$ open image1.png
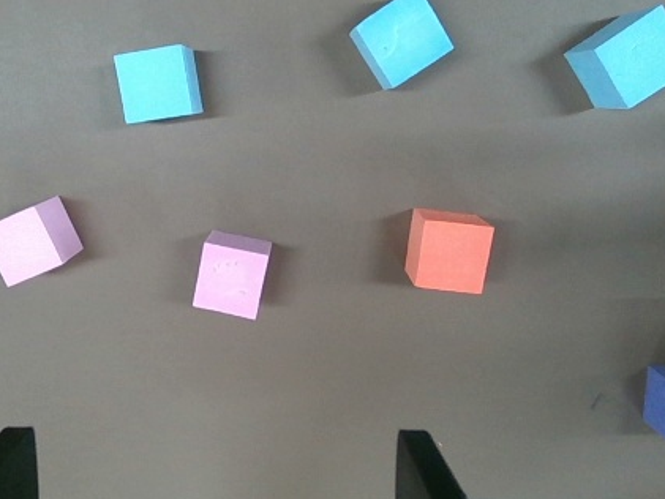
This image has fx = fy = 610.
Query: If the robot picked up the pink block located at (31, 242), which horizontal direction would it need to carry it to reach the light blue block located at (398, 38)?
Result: Right
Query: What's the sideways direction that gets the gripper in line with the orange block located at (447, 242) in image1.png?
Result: Right
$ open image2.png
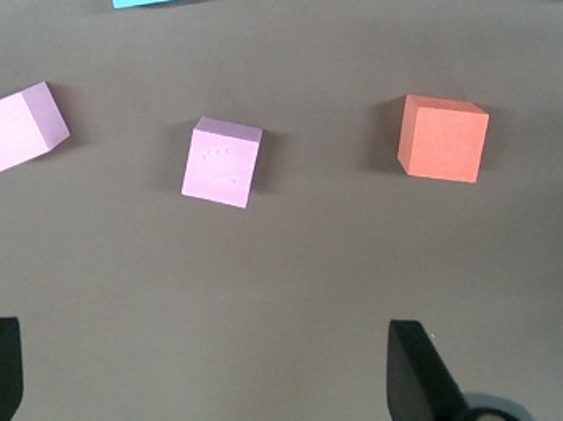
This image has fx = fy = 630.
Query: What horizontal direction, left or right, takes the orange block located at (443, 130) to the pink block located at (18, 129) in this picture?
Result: Left
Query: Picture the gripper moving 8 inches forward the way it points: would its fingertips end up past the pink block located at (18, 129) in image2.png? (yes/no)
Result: No
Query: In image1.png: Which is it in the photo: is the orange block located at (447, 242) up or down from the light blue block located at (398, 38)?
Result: Down
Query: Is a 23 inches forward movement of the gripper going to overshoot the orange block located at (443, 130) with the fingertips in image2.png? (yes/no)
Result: Yes
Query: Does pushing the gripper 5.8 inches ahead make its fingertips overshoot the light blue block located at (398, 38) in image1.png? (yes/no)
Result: No
